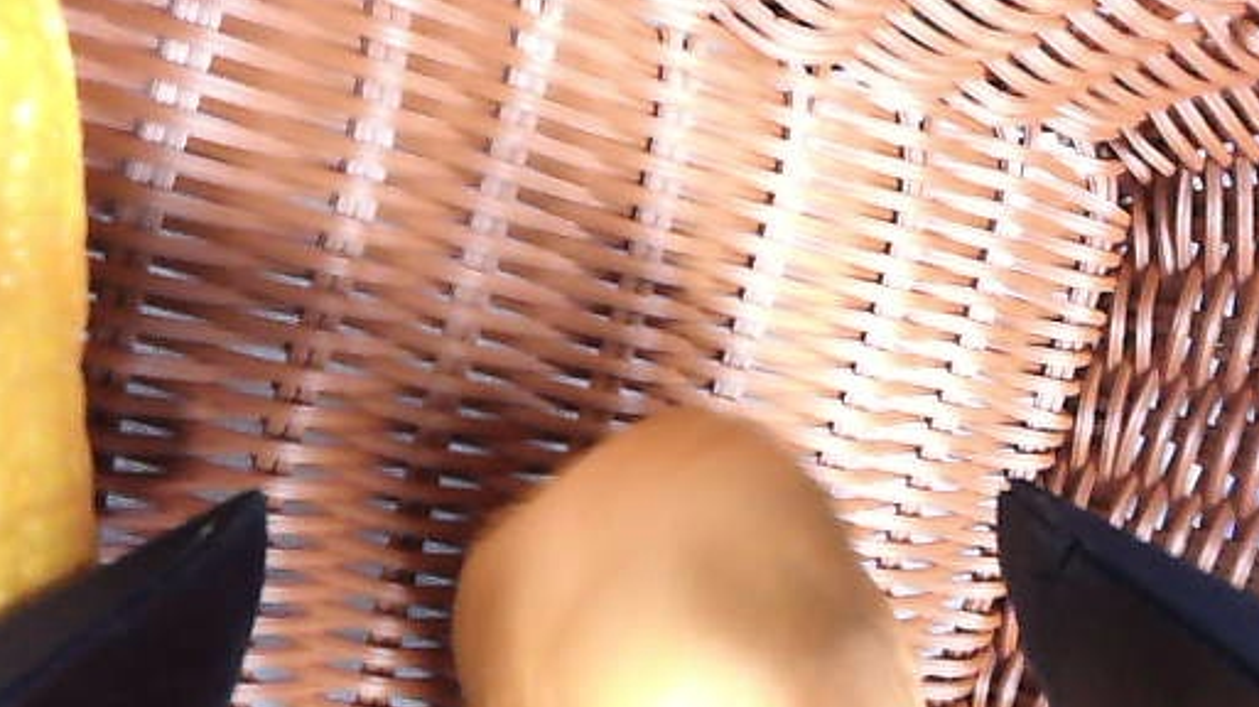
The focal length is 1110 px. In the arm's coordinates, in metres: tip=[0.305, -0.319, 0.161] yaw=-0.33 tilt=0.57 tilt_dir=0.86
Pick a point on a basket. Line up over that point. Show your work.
Basket: pixel (965, 153)
Where the gripper would land: (636, 521)
Gap right in the image ≈ 0.070 m
Gap up in the image ≈ 0.062 m
Image right, in the arm's axes = (cos(yaw), sin(yaw)) = (cos(-0.33), sin(-0.33)) = (0.946, -0.324)
Image up, in the arm's axes = (-sin(yaw), cos(yaw)) = (0.324, 0.946)
Move = gap right × image right + gap up × image up = 0.070 × (0.946, -0.324) + 0.062 × (0.324, 0.946) = (0.086, 0.036) m
New position = tip + move = (0.305, -0.319) + (0.086, 0.036) = (0.391, -0.283) m
Distance to move = √(0.086² + 0.036²) = 0.093 m
Lined up already (within 0.02 m)? 0.093 ≥ 0.02, so no
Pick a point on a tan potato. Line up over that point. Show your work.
Tan potato: pixel (685, 676)
Where the gripper would land: (636, 521)
Gap right in the image ≈ 0.004 m
Gap up in the image ≈ -0.017 m
Image right, in the arm's axes = (cos(yaw), sin(yaw)) = (cos(-0.33), sin(-0.33)) = (0.946, -0.324)
Image up, in the arm's axes = (-sin(yaw), cos(yaw)) = (0.324, 0.946)
Move = gap right × image right + gap up × image up = 0.004 × (0.946, -0.324) + (-0.017) × (0.324, 0.946) = (-0.002, -0.017) m
New position = tip + move = (0.305, -0.319) + (-0.002, -0.017) = (0.303, -0.336) m
Distance to move = √((-0.002)² + (-0.017)²) = 0.017 m
Lined up already (within 0.02 m)? 0.017 < 0.02, so yes
